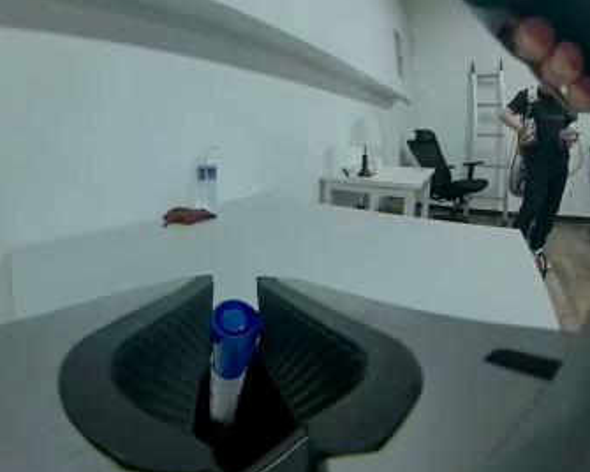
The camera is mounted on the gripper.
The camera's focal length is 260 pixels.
The direct distance between the surface at (229, 136) and the surface at (270, 85) works out to 0.324 meters.
The distance between the lens and the blue-capped pen seen at (226, 370) is 0.123 meters.
In this image, the depth of the surface at (14, 53) is roughly 0.258 meters.
